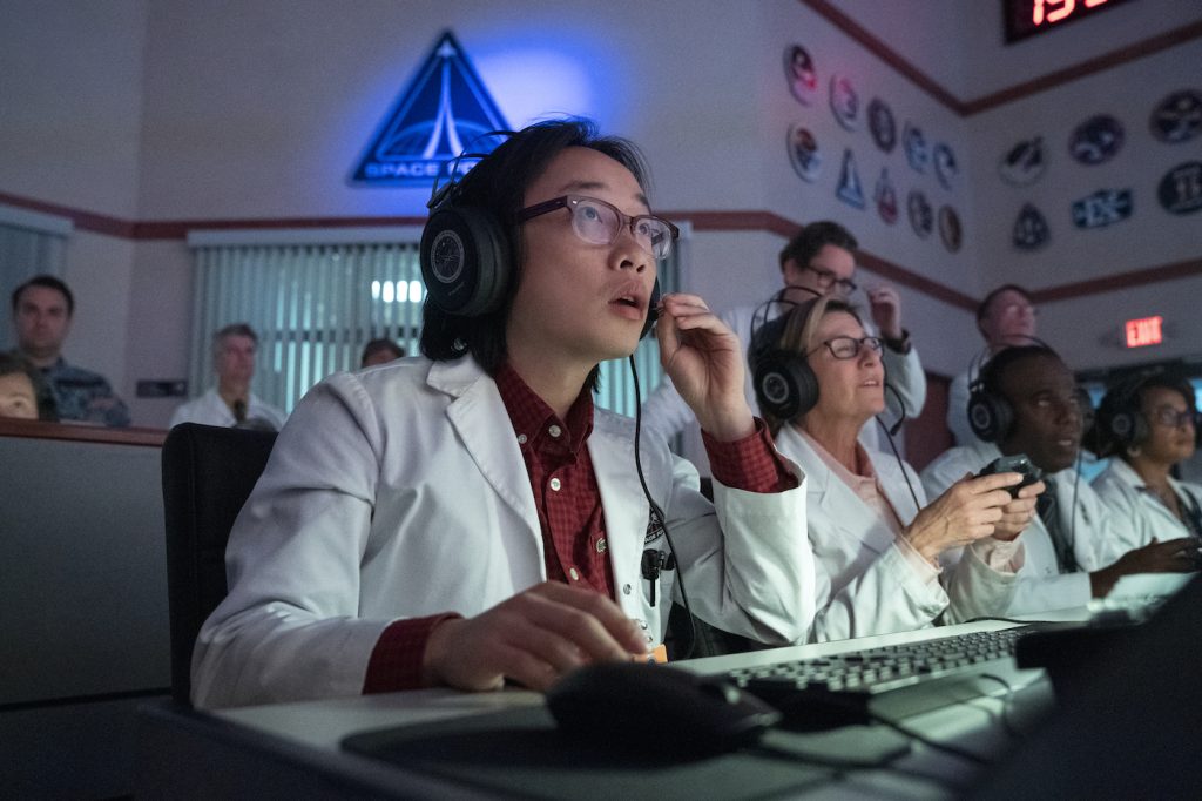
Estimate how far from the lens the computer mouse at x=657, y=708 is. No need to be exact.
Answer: 0.7 m.
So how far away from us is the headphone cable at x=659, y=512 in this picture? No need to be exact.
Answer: 1.4 m.
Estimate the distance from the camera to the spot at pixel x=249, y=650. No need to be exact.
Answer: 1.0 m.
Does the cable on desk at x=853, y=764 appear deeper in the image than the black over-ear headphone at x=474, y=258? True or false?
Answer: False.
